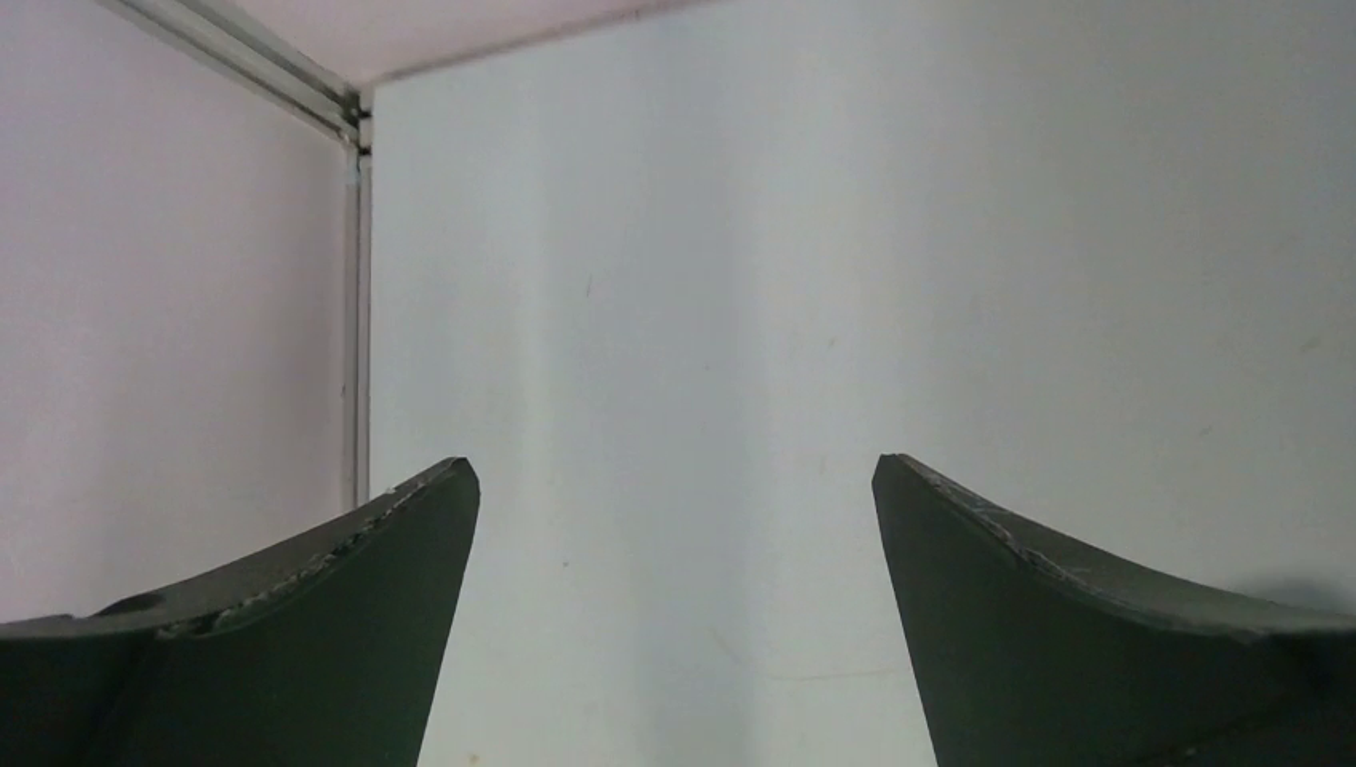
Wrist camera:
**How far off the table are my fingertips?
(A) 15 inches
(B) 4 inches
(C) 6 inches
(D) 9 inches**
(D) 9 inches

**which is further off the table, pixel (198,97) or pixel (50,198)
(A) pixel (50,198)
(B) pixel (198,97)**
(A) pixel (50,198)

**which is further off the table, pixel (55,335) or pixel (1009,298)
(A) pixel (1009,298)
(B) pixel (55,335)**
(B) pixel (55,335)

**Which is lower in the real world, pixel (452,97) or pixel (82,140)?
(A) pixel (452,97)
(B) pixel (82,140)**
(A) pixel (452,97)

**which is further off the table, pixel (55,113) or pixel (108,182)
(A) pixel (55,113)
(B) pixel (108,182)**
(A) pixel (55,113)

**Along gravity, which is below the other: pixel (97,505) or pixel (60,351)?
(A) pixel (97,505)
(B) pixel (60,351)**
(A) pixel (97,505)

